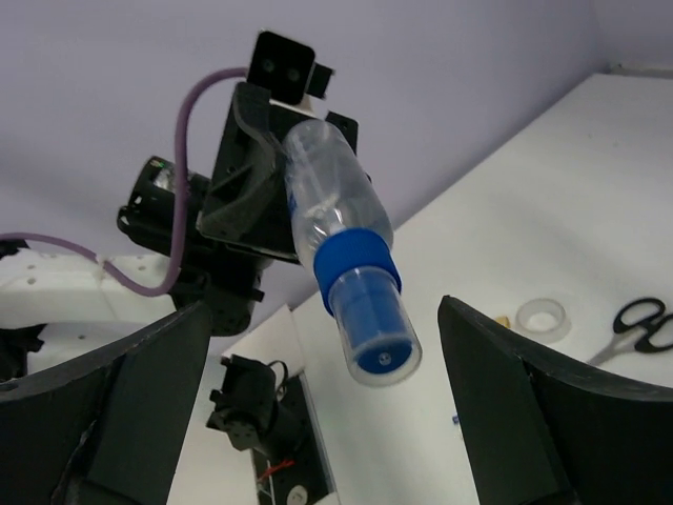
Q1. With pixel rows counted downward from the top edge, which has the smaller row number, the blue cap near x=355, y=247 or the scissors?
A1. The blue cap

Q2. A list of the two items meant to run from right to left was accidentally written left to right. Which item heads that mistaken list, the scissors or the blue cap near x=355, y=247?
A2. The blue cap

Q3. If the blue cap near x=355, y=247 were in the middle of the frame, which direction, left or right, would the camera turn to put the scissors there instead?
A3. Right

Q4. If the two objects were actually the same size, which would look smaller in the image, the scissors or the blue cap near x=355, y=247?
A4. The scissors

